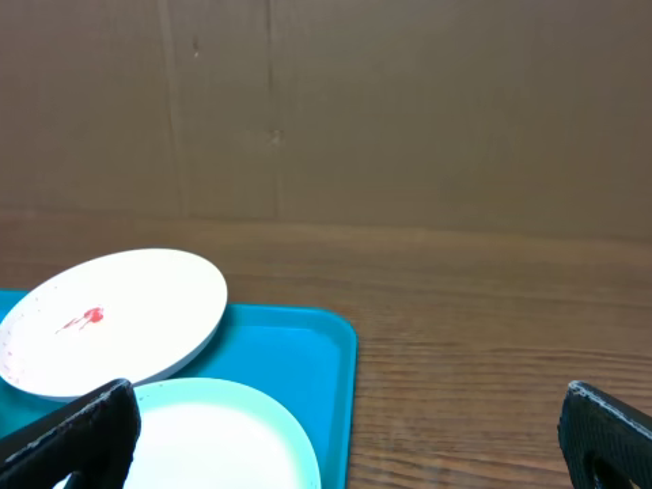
Closer to the jaws, the white plate at x=120, y=318 or is it the tray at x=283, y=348? Answer: the tray
